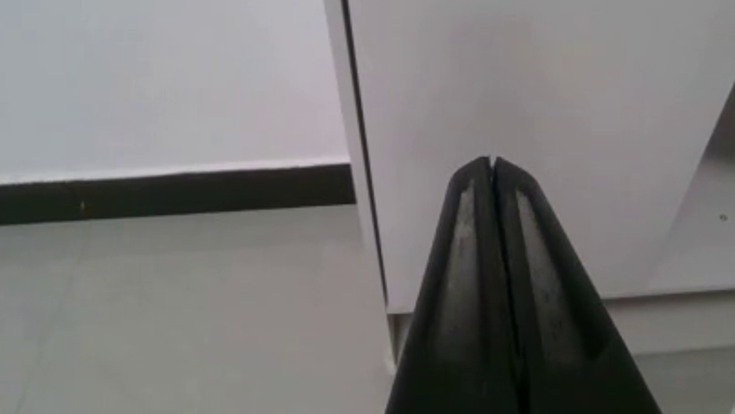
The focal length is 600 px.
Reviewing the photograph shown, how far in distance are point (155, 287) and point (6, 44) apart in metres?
0.32

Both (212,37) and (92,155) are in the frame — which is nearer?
(212,37)

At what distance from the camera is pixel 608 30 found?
355mm

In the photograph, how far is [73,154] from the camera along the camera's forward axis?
0.80 m

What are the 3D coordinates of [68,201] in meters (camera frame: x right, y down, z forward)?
(-0.396, -0.007, 0.844)

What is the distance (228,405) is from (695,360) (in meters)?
0.55

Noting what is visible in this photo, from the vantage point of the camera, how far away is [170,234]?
84.8cm

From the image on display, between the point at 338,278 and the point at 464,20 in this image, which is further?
the point at 338,278

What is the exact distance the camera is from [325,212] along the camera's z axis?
2.772ft

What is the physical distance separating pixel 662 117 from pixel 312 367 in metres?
0.48

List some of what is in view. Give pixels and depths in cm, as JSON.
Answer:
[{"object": "floor", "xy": [101, 362], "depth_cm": 74.6}]

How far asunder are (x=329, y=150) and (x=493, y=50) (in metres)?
0.45

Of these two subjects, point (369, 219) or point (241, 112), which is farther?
point (241, 112)

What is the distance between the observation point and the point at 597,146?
1.397 ft

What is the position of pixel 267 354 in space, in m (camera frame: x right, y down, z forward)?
(-0.118, 0.176, 0.728)

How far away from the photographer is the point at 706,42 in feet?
1.18

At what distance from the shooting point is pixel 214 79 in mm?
722

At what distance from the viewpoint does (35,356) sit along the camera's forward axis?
2.495ft
